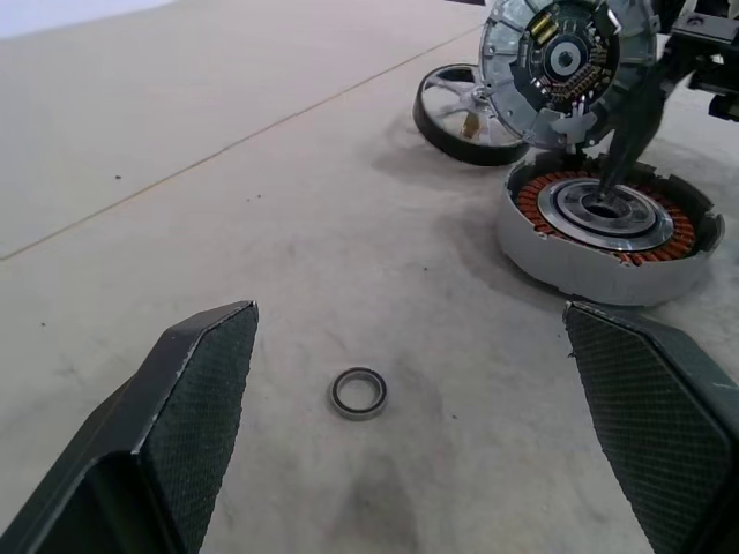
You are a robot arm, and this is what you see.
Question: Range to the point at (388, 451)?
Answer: Approx. 0.139 meters.

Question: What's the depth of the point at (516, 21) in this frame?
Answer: Approx. 0.208 meters.

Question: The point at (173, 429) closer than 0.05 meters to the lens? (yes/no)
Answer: No.

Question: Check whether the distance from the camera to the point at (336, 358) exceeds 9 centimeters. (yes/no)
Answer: Yes.

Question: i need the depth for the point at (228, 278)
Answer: Approx. 0.197 meters.

